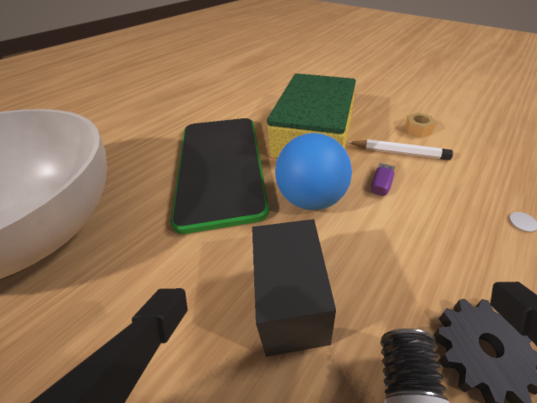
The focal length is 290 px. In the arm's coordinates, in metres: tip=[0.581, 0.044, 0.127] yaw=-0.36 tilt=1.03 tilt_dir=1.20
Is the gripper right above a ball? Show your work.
Ball: at (313, 171)
Spot straight below the gripper: (329, 361)
Error right in the image ≈ -0.006 m
Error up in the image ≈ 0.098 m
Image right, in the arm's axes = (cos(yaw), sin(yaw)) = (cos(-0.36), sin(-0.36)) = (0.936, -0.352)
Image up, in the arm's axes = (-sin(yaw), cos(yaw)) = (0.352, 0.936)
Move = error right · image right + error up · image up = -0.006 · (0.936, -0.352) + 0.098 · (0.352, 0.936) = (0.029, 0.094) m
New position = tip + move = (0.581, 0.044) + (0.029, 0.094) = (0.610, 0.138) m
Length of the move = √(0.029² + 0.094²) = 0.098 m
Lined up (within 0.02 m)? 0.098 ≥ 0.02, so no
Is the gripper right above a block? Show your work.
Block: at (291, 288)
Spot straight below the gripper: (329, 361)
Error right in the image ≈ -0.018 m
Error up in the image ≈ 0.018 m
Image right, in the arm's axes = (cos(yaw), sin(yaw)) = (cos(-0.36), sin(-0.36)) = (0.936, -0.352)
Image up, in the arm's axes = (-sin(yaw), cos(yaw)) = (0.352, 0.936)
Move = error right · image right + error up · image up = -0.018 · (0.936, -0.352) + 0.018 · (0.352, 0.936) = (-0.011, 0.023) m
New position = tip + move = (0.581, 0.044) + (-0.011, 0.023) = (0.570, 0.067) m
Length of the move = √((-0.011)² + 0.023²) = 0.025 m
Lined up (within 0.02 m)? 0.025 ≥ 0.02, so no
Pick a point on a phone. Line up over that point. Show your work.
Phone: at (219, 177)
Spot straight below the gripper: (329, 361)
Error right in the image ≈ -0.084 m
Error up in the image ≈ 0.137 m
Image right, in the arm's axes = (cos(yaw), sin(yaw)) = (cos(-0.36), sin(-0.36)) = (0.936, -0.352)
Image up, in the arm's axes = (-sin(yaw), cos(yaw)) = (0.352, 0.936)
Move = error right · image right + error up · image up = -0.084 · (0.936, -0.352) + 0.137 · (0.352, 0.936) = (-0.030, 0.158) m
New position = tip + move = (0.581, 0.044) + (-0.030, 0.158) = (0.551, 0.202) m
Length of the move = √((-0.030)² + 0.158²) = 0.161 m
Lined up before the move (within 0.02 m)? 0.161 ≥ 0.02, so no
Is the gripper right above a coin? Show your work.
Coin: at (523, 222)
Spot straight below the gripper: (329, 361)
Error right in the image ≈ 0.152 m
Error up in the image ≈ 0.091 m
Image right, in the arm's axes = (cos(yaw), sin(yaw)) = (cos(-0.36), sin(-0.36)) = (0.936, -0.352)
Image up, in the arm's axes = (-sin(yaw), cos(yaw)) = (0.352, 0.936)
Move = error right · image right + error up · image up = 0.152 · (0.936, -0.352) + 0.091 · (0.352, 0.936) = (0.174, 0.032) m
New position = tip + move = (0.581, 0.044) + (0.174, 0.032) = (0.755, 0.076) m
Length of the move = √(0.174² + 0.032²) = 0.177 m
Lined up (within 0.02 m)? 0.177 ≥ 0.02, so no
